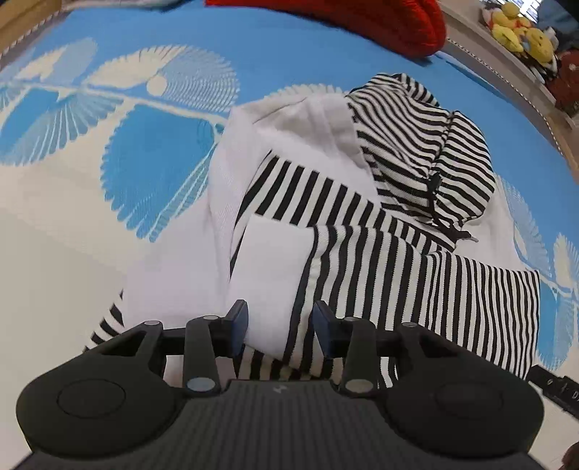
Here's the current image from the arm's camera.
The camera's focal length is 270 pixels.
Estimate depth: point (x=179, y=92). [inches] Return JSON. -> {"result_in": 12.1}
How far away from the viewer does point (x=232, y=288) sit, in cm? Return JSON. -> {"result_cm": 21.2}
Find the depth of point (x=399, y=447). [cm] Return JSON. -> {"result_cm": 3.8}
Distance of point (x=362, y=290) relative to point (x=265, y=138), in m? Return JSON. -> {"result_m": 0.188}
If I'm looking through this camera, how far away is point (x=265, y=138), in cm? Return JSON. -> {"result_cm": 27.9}
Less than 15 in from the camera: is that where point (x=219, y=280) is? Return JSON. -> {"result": true}
